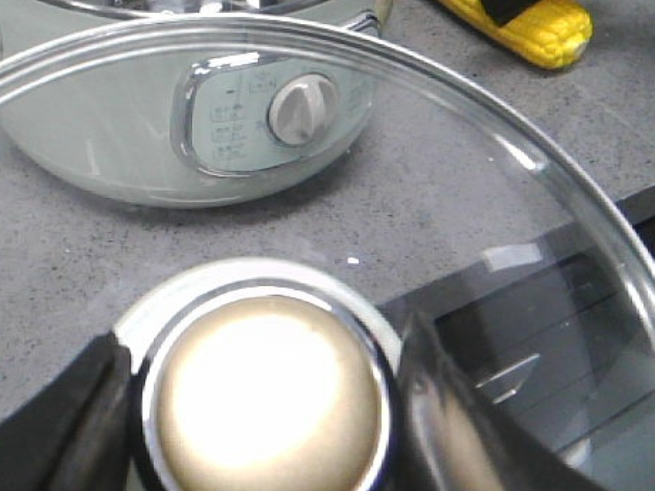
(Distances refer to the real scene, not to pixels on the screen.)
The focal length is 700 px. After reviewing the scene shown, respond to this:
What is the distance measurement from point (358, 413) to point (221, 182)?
27.2 cm

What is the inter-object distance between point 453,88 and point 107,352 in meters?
0.13

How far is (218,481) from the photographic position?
0.10 metres

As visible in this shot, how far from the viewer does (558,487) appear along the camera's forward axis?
80 millimetres

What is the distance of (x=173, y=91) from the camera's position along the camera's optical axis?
1.045ft

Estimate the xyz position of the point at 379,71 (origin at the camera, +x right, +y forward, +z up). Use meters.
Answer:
(0.015, 0.201, 0.050)

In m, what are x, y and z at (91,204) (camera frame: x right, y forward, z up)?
(-0.139, 0.405, 0.024)

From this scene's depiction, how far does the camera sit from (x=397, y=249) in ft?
1.34

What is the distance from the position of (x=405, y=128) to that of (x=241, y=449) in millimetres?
400

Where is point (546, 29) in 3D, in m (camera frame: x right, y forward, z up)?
(0.157, 0.516, 0.156)

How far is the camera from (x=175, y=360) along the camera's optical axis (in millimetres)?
111

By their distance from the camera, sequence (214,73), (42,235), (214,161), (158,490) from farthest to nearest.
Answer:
(42,235) → (214,161) → (214,73) → (158,490)

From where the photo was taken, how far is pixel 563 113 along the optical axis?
510 millimetres

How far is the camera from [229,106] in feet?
1.08

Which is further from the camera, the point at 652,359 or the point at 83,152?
the point at 83,152

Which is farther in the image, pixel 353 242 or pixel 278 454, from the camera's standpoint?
pixel 353 242

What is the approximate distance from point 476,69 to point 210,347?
473mm

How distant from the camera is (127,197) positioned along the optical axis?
375 mm

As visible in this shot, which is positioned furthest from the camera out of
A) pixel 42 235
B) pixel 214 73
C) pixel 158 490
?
pixel 42 235

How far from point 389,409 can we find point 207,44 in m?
0.12

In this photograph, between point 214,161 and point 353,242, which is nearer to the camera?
point 214,161

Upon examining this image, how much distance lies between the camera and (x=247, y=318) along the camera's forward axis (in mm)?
116

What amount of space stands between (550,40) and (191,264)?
0.31 m
